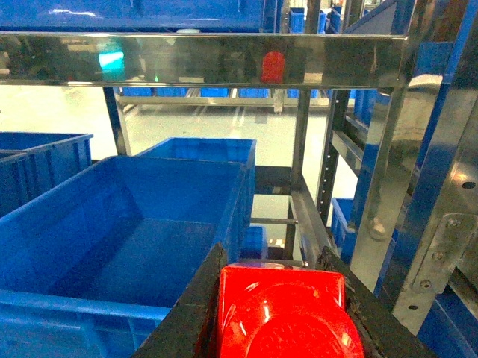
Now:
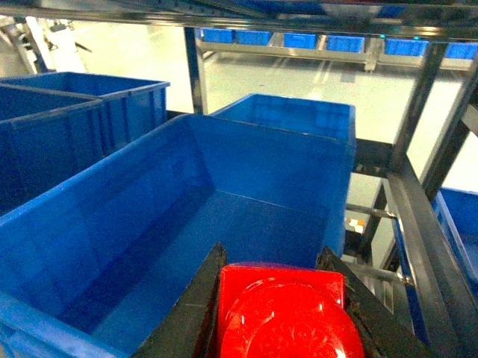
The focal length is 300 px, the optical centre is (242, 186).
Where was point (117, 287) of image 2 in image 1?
hidden
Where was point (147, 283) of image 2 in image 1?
[88, 297]
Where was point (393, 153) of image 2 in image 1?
[292, 174]
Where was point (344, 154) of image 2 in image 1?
[240, 172]
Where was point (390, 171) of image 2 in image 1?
[292, 189]
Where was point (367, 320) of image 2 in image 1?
on the gripper
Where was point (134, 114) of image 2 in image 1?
[59, 165]
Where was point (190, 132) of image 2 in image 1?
[116, 171]
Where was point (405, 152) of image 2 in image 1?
[300, 172]
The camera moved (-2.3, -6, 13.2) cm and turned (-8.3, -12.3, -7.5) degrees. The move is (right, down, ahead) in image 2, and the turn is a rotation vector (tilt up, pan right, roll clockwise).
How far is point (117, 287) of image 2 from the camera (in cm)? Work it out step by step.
Match in image 1: hidden, so can't triangulate
Depth by eye ≈ 41.9 cm
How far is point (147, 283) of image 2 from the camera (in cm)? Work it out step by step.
Match in image 1: (88, 297)
Lens distortion: small
Corrected for the turn = (88, 297) rotated by (8.3, 12.3, 7.5) degrees = (157, 229)
Disparity in y = 229 - 283 = -54 px
Pixels from centre = 229 - 186 = 43 px
Depth = (focal length * move down - pixels from centre * move ahead) / disparity = (300 * (-6) - 43 * 13.2) / (-54) = (-1800 - 567.6) / (-54) = -2367.6 / (-54) = 43.8 cm
